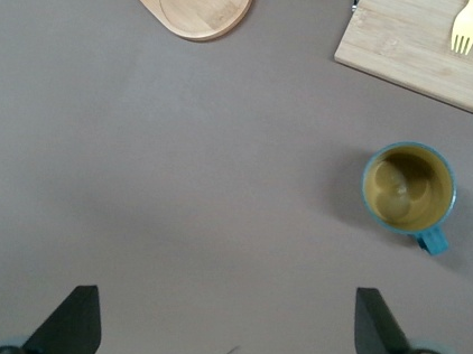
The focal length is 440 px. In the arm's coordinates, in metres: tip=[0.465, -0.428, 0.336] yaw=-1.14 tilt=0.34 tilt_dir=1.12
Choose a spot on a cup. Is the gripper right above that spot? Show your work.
Cup: pixel (409, 182)
Going straight down, the gripper lands at: (313, 251)
Offset right in the image ≈ 0.107 m
Offset up in the image ≈ 0.073 m
Image right, in the arm's axes = (cos(yaw), sin(yaw)) = (cos(-1.14), sin(-1.14)) = (0.418, -0.909)
Image up, in the arm's axes = (-sin(yaw), cos(yaw)) = (0.909, 0.418)
Move = offset right × image right + offset up × image up = 0.107 × (0.418, -0.909) + 0.073 × (0.909, 0.418) = (0.111, -0.067) m
Goal = tip + move = (0.465, -0.428) + (0.111, -0.067) = (0.576, -0.495) m
Length of the move = √(0.111² + (-0.067)²) = 0.130 m
Lined up (within 0.02 m)? 0.130 ≥ 0.02, so no
